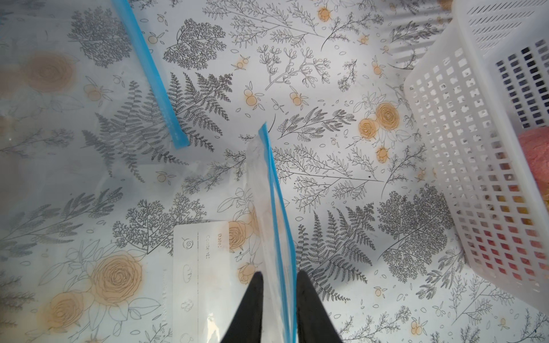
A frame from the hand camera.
nearer of point 69,178 and point 495,207:
Point 69,178
camera range to the basket wall near 463,148:
0.220 m
spatial distance the basket wall near 463,148 to point 446,292:
0.178 m
which nearer point 167,289 vs point 328,144:
Point 167,289
depth reading for point 446,292:
0.253 m
point 167,149 observed depth:
0.198 m
measured distance point 167,289 to point 79,165:
0.135 m
